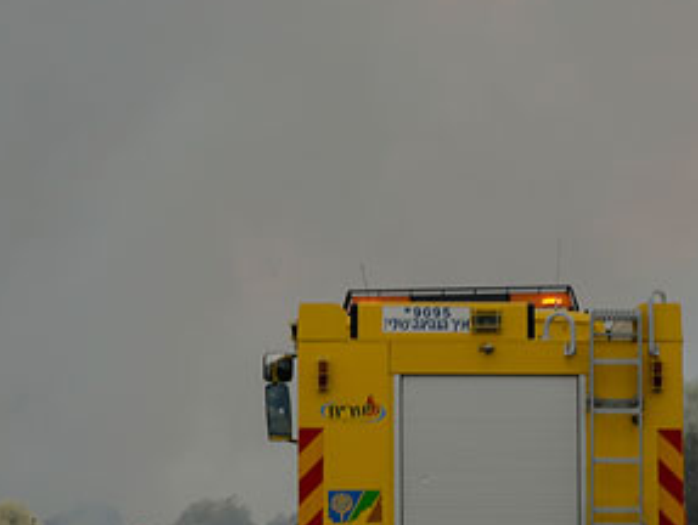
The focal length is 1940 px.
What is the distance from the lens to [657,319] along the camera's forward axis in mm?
13409

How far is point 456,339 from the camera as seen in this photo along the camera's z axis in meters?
13.5

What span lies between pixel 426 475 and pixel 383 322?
3.61 feet

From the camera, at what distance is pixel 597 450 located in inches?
525

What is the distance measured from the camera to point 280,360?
13769 millimetres

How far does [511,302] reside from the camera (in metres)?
14.1

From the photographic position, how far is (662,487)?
13.3 metres

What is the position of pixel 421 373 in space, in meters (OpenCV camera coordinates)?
(0.51, 0.77, 13.49)

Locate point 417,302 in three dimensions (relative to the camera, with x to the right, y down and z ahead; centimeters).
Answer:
(48, 28, 1372)

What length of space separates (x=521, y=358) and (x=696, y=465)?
194 feet

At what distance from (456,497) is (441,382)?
0.79 meters

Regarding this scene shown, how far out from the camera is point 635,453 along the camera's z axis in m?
13.3

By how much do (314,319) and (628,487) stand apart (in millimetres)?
2446

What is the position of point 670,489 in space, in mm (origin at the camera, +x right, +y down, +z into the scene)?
(2208, 1565, 13343)

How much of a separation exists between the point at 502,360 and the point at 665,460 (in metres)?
1.31

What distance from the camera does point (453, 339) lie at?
13532 millimetres

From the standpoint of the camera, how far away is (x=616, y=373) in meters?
13.4

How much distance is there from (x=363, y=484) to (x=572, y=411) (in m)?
1.53
